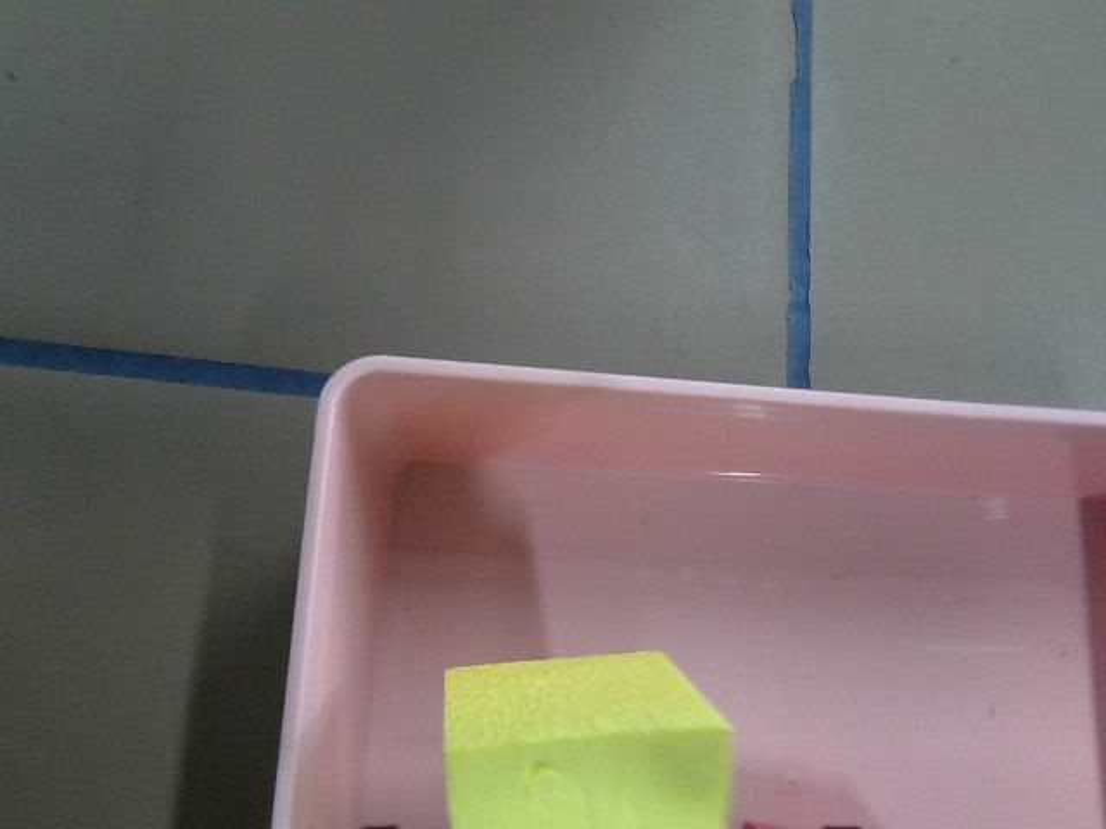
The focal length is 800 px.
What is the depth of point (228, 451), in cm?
29.6
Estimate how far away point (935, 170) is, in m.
0.359
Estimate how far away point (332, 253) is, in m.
0.316
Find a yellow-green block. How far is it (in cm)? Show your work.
Pixel: (590, 741)
Edges: (444, 740), (731, 740)
Size in the image = 731 - 444 = 287 px
Actual size ≈ 5.9 cm
Distance from the camera = focal length × actual size / size in the image = 800 × 5.9 / 287 = 16.4 cm
